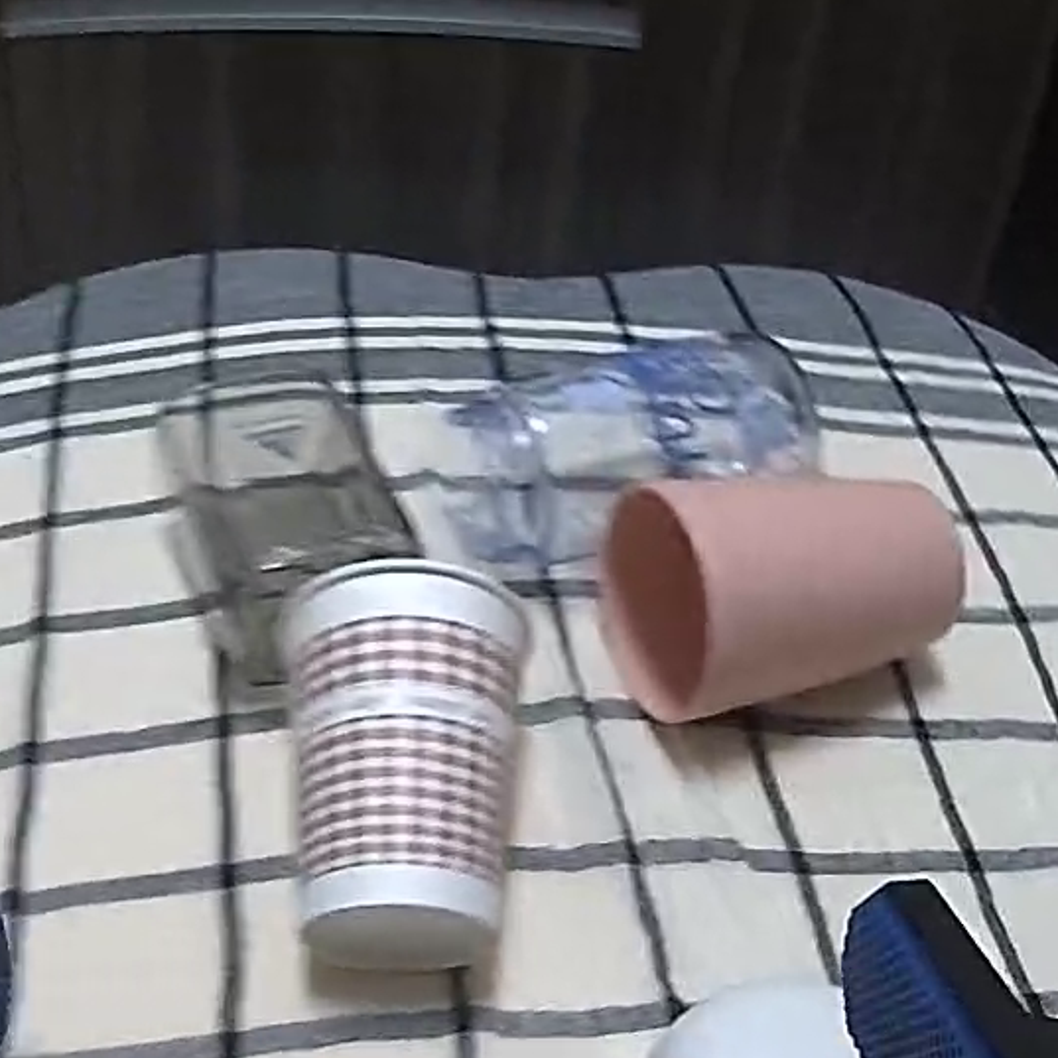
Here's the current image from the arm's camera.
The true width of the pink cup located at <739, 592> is 0.07 meters.
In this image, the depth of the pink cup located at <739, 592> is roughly 0.34 meters.
